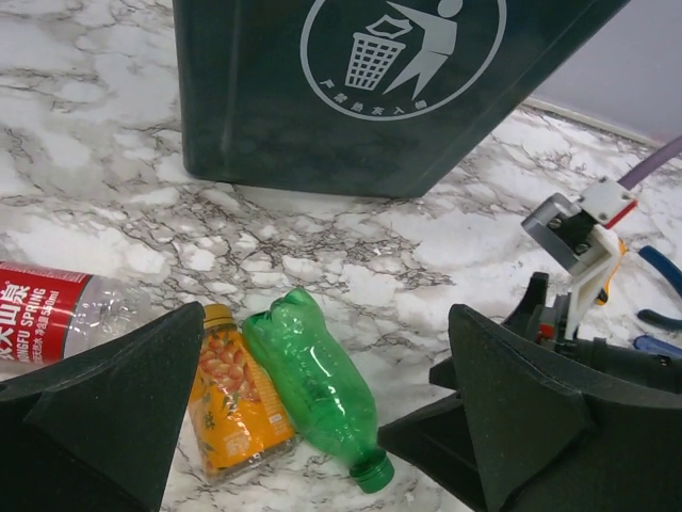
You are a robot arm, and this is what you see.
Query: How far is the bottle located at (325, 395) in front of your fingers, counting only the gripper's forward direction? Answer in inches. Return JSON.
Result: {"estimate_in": 1.4}
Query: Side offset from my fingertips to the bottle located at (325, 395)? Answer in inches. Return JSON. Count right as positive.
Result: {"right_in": -0.3}
